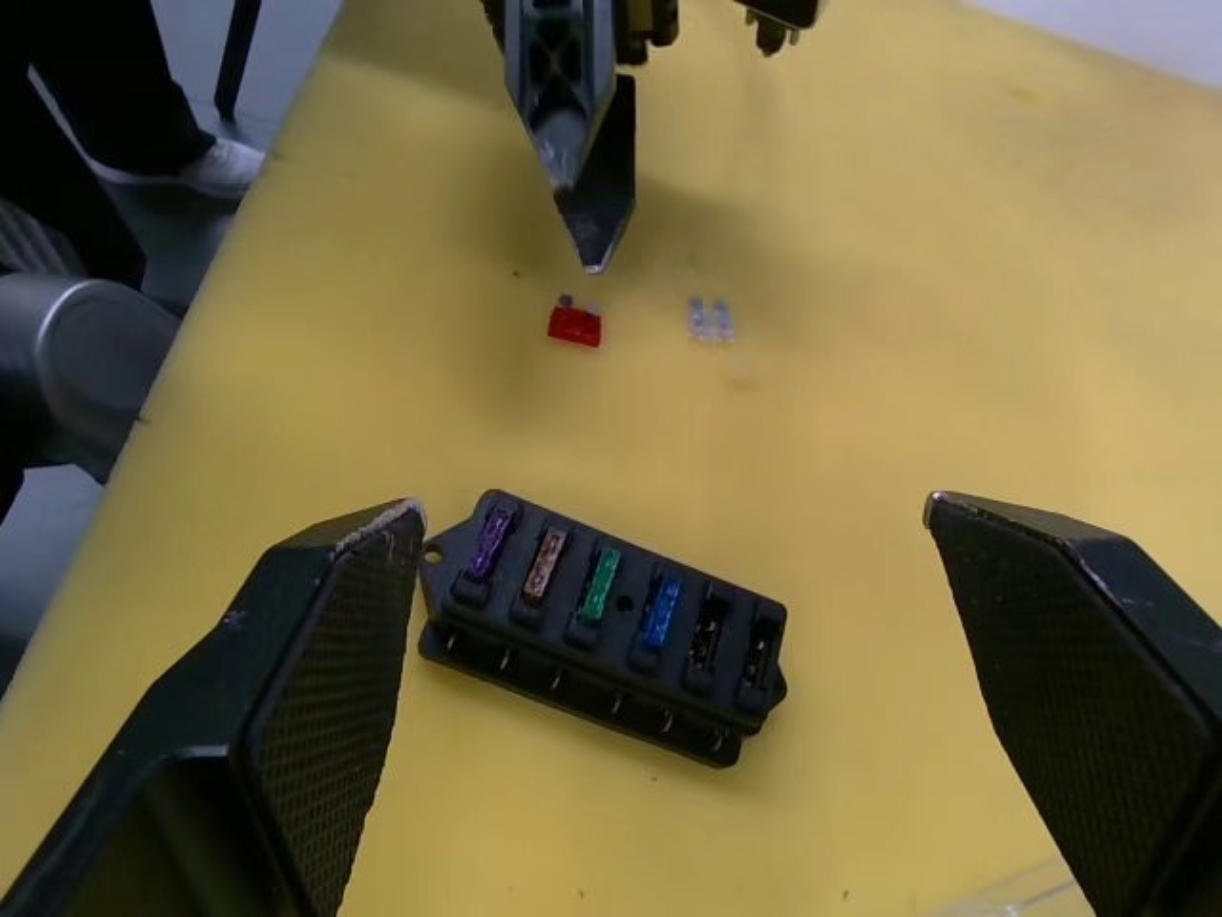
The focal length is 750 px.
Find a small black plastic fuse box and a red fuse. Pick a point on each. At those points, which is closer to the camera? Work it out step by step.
Small black plastic fuse box: pixel (554, 610), depth ≈ 19.2 cm
Red fuse: pixel (579, 325), depth ≈ 25.4 cm
Comparison: 19.2 < 25.4
Closer to the camera: small black plastic fuse box
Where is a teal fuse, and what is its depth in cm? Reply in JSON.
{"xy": [608, 558], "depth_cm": 19.9}
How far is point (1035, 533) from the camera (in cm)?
7.8
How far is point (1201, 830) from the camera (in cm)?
5.9
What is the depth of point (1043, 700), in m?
0.078
